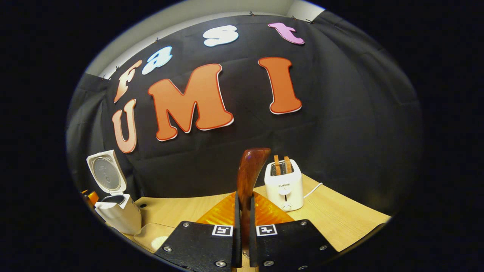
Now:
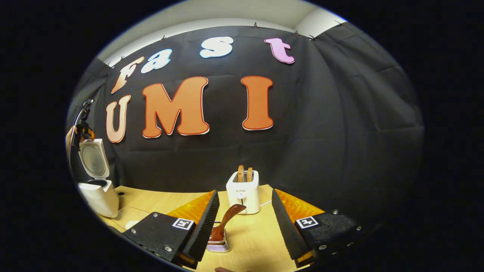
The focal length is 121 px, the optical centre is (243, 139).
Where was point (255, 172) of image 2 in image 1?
[292, 161]
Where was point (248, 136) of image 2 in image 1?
[277, 121]
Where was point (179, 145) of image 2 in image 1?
[201, 142]
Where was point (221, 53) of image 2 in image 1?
[228, 39]
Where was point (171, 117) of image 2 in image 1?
[186, 112]
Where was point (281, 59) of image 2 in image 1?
[292, 41]
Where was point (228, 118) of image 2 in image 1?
[252, 104]
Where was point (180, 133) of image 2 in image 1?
[200, 129]
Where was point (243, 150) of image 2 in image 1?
[275, 138]
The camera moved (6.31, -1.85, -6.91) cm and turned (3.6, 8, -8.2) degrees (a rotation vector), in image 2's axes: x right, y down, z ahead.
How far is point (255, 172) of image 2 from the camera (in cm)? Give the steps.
In image 1: (292, 161)
Lens distortion: too large to triangulate
Depth by eye ≈ 56.0 cm
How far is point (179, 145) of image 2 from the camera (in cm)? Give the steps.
In image 1: (201, 142)
Lens distortion: too large to triangulate
Depth by eye ≈ 52.5 cm
